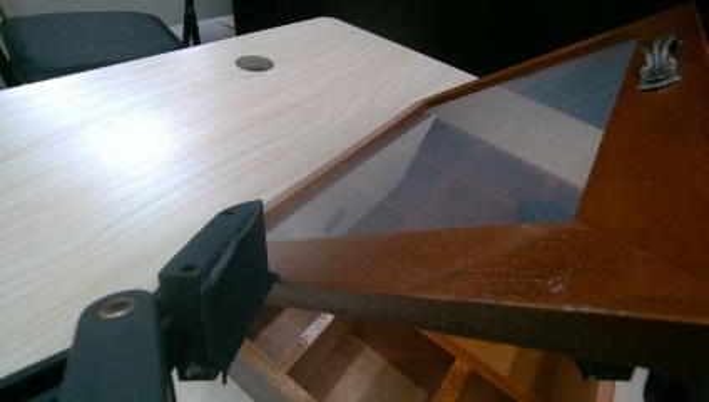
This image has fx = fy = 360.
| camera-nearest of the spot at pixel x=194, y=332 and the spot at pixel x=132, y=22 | the spot at pixel x=194, y=332 |
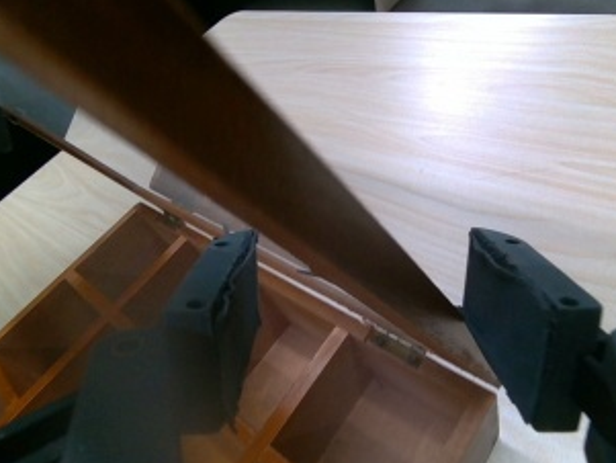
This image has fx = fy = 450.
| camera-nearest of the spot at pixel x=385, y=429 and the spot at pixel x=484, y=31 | the spot at pixel x=385, y=429 |
